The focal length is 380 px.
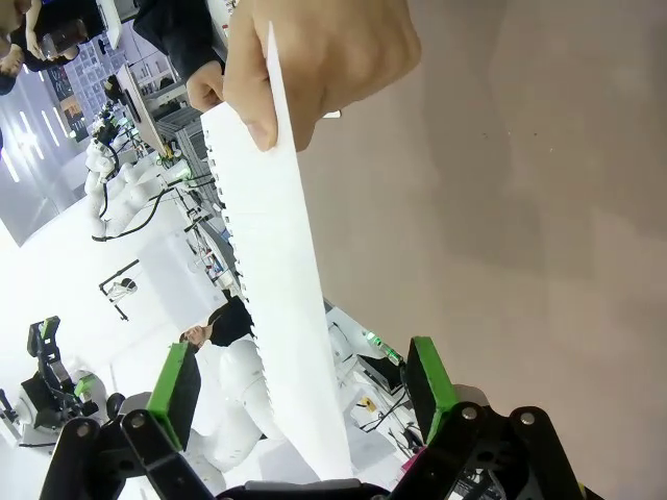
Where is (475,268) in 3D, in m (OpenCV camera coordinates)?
(0.120, 0.008, 0.308)

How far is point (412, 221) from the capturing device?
0.351 metres

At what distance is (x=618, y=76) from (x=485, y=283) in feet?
0.691

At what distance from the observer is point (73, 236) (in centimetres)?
276.8

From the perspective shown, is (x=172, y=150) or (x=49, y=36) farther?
(x=172, y=150)

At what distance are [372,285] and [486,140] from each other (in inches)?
12.20

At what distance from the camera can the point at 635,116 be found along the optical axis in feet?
0.432

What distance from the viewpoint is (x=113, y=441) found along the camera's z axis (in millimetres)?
84

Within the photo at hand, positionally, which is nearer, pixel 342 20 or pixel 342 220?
pixel 342 20

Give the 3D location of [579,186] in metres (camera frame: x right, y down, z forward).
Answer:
(0.141, -0.042, 0.184)

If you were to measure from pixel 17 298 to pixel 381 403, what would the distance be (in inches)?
145.22

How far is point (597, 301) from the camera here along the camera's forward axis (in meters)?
0.210

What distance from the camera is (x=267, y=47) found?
12.5 cm

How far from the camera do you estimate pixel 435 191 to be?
298 mm

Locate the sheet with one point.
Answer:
(273, 302)

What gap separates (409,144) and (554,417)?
0.980ft

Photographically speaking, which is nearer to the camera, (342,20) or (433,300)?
(342,20)

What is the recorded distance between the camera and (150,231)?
2.378 m
